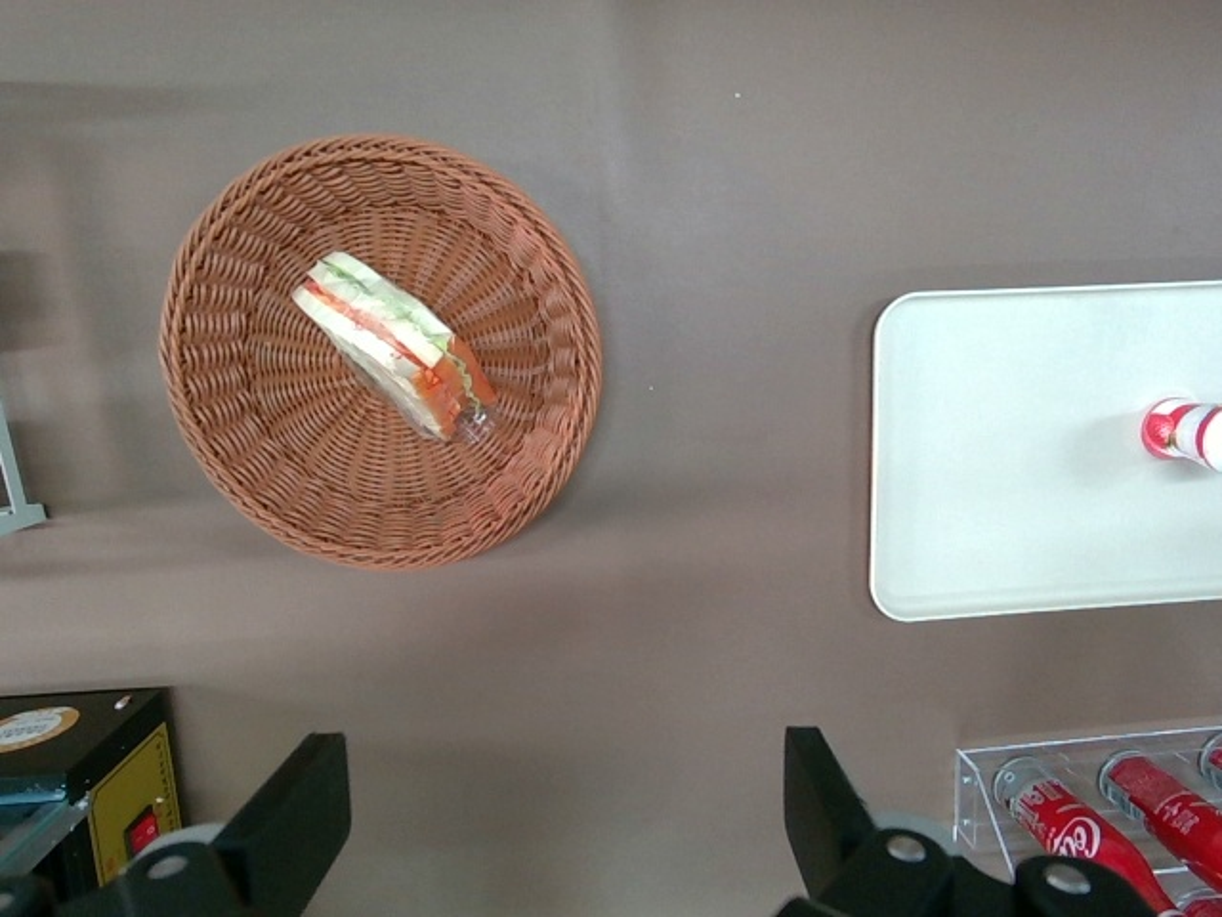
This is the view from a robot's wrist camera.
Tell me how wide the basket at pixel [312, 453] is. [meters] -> 0.294 m.
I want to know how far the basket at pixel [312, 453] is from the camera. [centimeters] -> 55.0 cm.
